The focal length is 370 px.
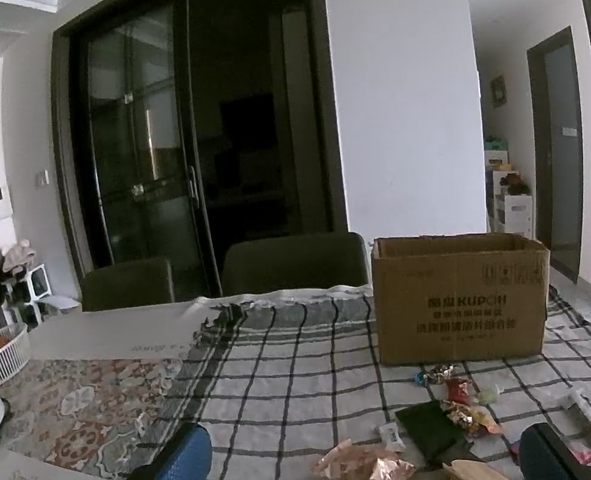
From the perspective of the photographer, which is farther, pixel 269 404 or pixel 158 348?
pixel 158 348

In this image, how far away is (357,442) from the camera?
1.105ft

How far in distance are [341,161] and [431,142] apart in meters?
0.370

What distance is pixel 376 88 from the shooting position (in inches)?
55.72

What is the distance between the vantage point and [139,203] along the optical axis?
73.49 inches

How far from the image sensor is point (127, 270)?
3.293 ft

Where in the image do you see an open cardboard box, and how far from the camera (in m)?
(461, 302), 0.420 m

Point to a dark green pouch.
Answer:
[431, 429]

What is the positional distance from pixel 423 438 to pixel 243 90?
1.713 m

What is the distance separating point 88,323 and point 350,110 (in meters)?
1.200

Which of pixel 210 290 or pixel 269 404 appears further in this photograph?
pixel 210 290

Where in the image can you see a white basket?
(9, 351)

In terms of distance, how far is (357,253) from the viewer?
2.837 ft

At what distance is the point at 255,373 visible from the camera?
0.515 metres

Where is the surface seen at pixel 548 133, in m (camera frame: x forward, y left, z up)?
(2.813, -2.252, 1.130)

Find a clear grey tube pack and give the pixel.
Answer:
[585, 420]

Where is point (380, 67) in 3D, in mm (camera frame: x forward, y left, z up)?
(1393, -306, 720)

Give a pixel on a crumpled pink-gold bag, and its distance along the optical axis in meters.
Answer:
[367,469], 0.262 meters

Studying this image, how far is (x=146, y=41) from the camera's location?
1.667 metres

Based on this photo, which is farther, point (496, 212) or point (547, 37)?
point (496, 212)

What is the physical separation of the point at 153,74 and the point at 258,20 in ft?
1.884

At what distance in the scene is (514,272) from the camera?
1.296ft
